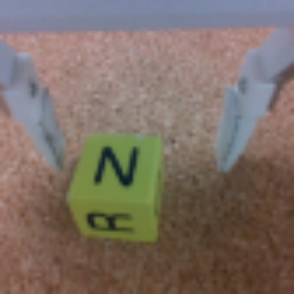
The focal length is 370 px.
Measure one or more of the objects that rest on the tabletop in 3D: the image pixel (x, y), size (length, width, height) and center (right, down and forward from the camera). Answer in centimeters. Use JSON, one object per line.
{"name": "yellow-green letter cube", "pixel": [117, 187], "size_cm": [3.5, 3.4, 3.5], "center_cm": [-1.1, 1.9, 16.4]}

